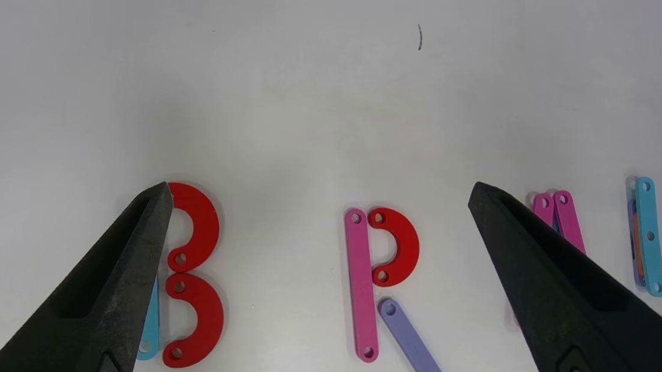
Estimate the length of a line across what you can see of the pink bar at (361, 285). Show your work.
Physical size ~ 13.1 cm
Endpoints: (355, 208), (367, 361)
Size in the image = sqrt((367 - 355)**2 + (361 - 208)**2) = 153 px
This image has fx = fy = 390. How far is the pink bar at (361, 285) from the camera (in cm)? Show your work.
Distance from the camera = focal length * physical size / size in the image = 390 * 13.1 / 153 = 33.4 cm
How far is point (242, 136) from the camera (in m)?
0.333
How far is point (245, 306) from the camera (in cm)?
31.6
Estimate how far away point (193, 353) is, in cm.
29.9
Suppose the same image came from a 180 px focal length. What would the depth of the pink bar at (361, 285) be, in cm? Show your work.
Distance from the camera = focal length * physical size / size in the image = 180 * 13.1 / 153 = 15.4 cm
